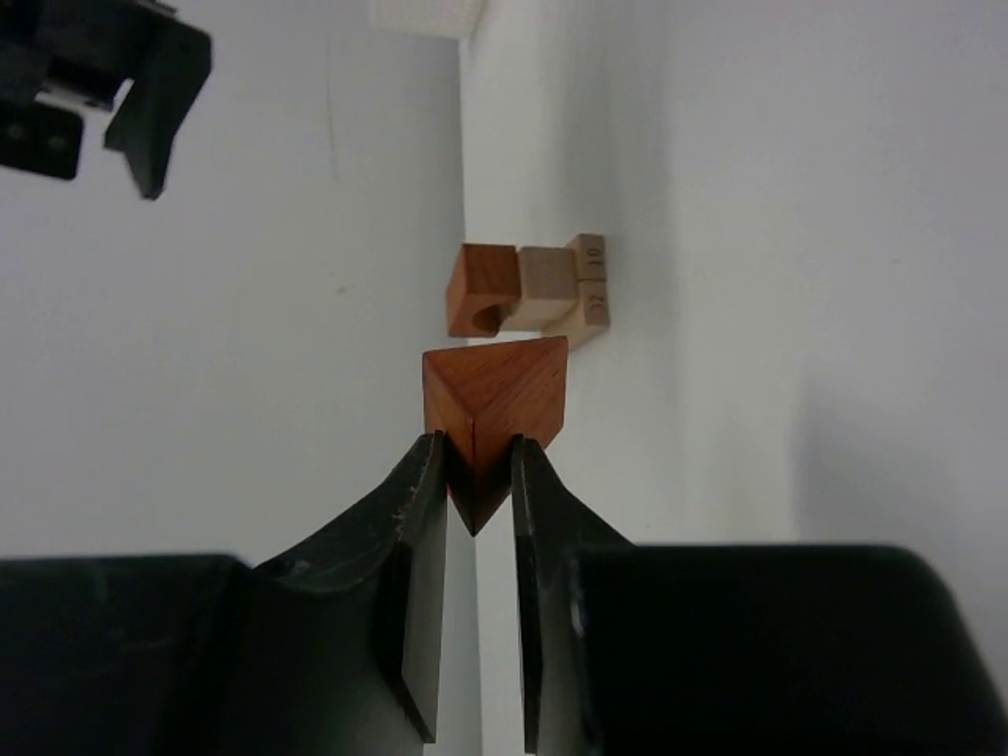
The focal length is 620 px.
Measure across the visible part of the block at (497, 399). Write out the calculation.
True size ~ 3.8 cm
Endpoints: (492, 345), (507, 494)
Size in pixels = sqrt((507 - 492)**2 + (494 - 345)**2) = 150 px
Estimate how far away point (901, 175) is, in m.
0.151
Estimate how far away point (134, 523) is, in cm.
63.9
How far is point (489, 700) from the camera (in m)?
0.617
